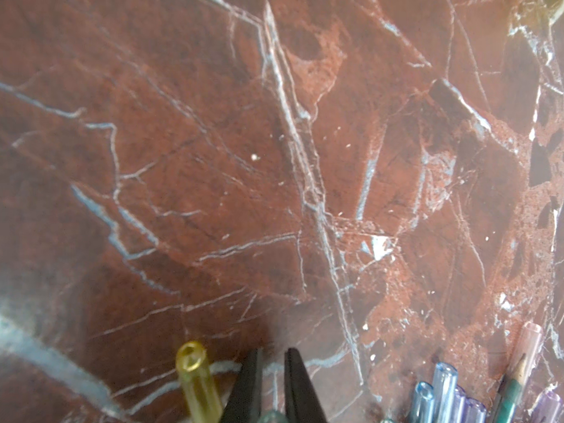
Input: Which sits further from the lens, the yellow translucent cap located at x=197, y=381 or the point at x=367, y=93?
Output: The point at x=367, y=93
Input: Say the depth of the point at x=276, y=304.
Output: 0.098 meters
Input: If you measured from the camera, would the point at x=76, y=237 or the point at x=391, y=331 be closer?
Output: The point at x=76, y=237
